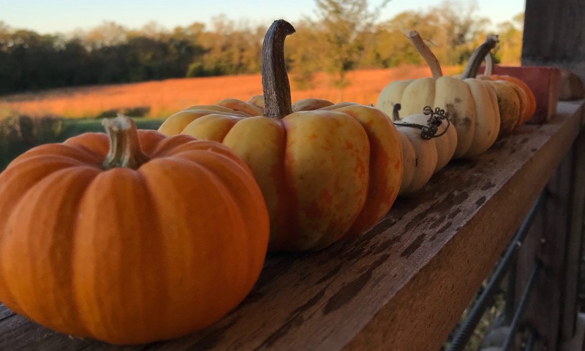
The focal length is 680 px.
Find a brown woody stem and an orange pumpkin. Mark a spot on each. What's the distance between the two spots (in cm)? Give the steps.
Brown woody stem: pixel (276, 71), depth ~ 30.1 cm
Orange pumpkin: pixel (310, 157), depth ~ 27.2 cm
Difference across the image ~ 4.1 cm
Depth difference = 30.1 - 27.2 = 2.9 cm
Distance = sqrt(difference across the image**2 + depth difference**2) = sqrt(4.1**2 + 2.9**2) = 5.0 cm
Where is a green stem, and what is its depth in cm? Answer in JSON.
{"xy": [123, 144], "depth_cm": 23.3}
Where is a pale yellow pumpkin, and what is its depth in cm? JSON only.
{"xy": [450, 99], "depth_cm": 48.0}
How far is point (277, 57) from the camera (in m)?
0.302
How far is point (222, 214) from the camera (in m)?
0.227
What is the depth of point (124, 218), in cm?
21.6
